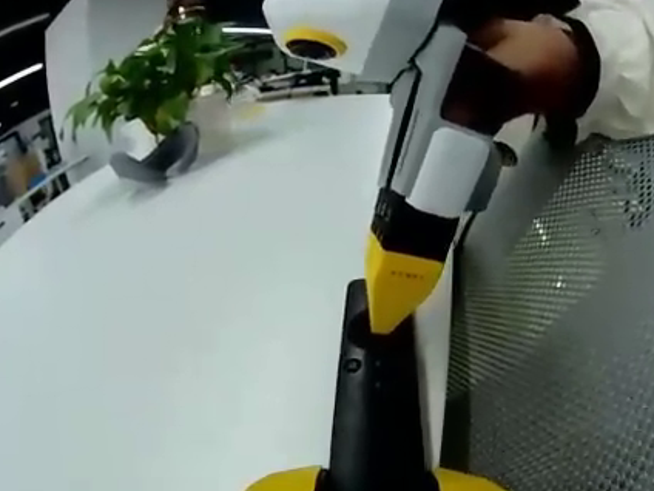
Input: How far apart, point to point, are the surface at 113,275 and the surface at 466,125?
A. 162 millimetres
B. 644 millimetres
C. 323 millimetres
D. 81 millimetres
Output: C
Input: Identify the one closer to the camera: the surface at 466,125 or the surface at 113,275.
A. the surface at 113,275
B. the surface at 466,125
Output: B
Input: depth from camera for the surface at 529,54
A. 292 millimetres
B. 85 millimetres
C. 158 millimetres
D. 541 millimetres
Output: B
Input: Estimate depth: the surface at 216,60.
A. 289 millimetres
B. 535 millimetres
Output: B
